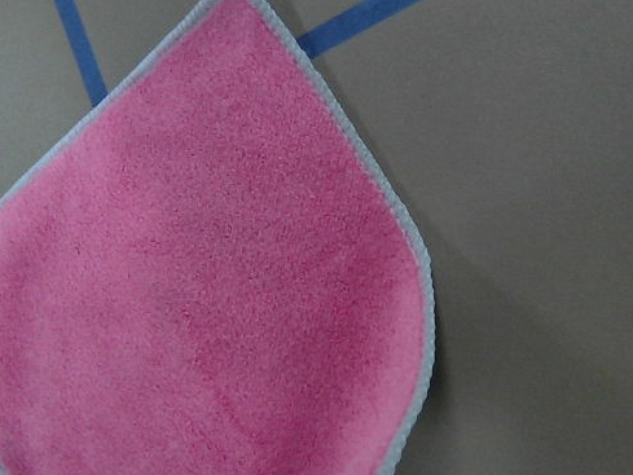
Tell me how far into the scene the point at (61, 88) sits, measured from the camera. (in cm) Answer in a sentence.
Answer:
Along the camera's viewing axis, the point at (61, 88) is 27.4 cm out.
Compute the depth of the point at (563, 214) in camera coordinates. (in cm) Answer in a sentence.
Answer:
In this image, the depth of the point at (563, 214) is roughly 19.8 cm.
Measure the straight-line distance from the point at (39, 207) to the point at (444, 26). (in cm) Answer in a sentence.
Answer:
The point at (39, 207) and the point at (444, 26) sit about 19.5 cm from each other.
Less than 10 cm from the camera: is that where the point at (469, 260) is? (yes/no)
Answer:
No
